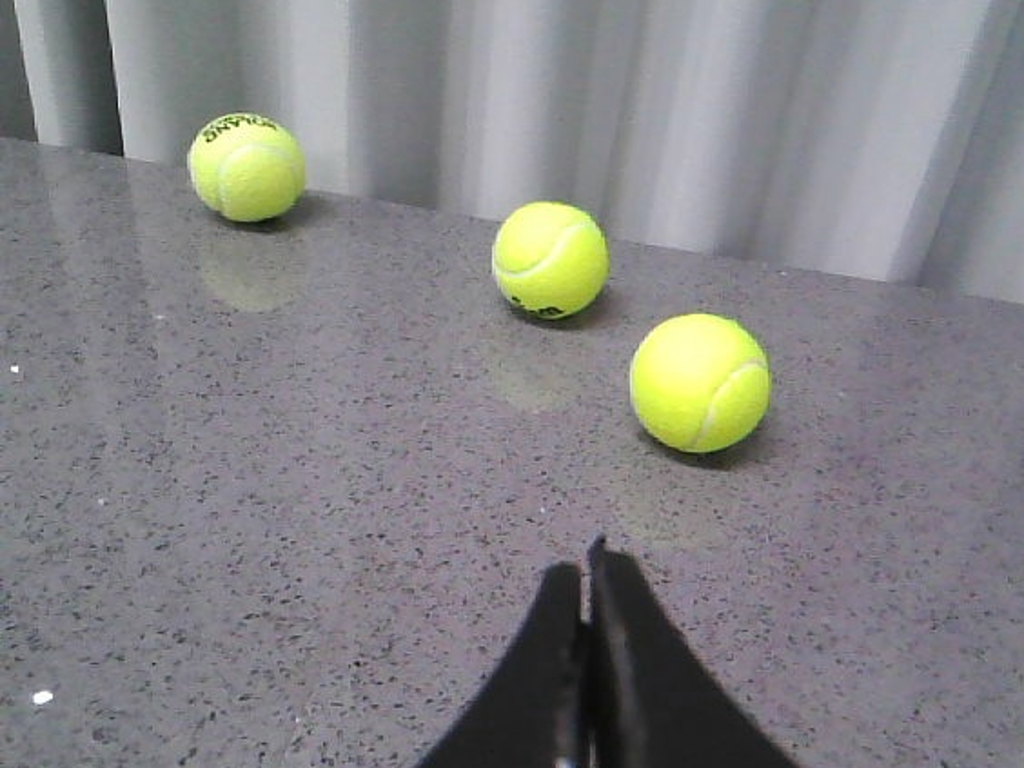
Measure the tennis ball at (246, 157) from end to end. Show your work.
True size ≈ 6.5 cm
Endpoints: (246, 113), (246, 220)
Size in pixels = 220 - 113 = 107 px
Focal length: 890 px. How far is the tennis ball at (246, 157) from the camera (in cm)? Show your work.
Depth = focal length · true size / size in pixels = 890 · 6.5 / 107 = 54.1 cm
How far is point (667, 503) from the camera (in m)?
0.400
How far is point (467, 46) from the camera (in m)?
0.610
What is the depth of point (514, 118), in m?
0.616
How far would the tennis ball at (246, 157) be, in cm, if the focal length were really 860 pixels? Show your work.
Depth = focal length · true size / size in pixels = 860 · 6.5 / 107 = 52.2 cm
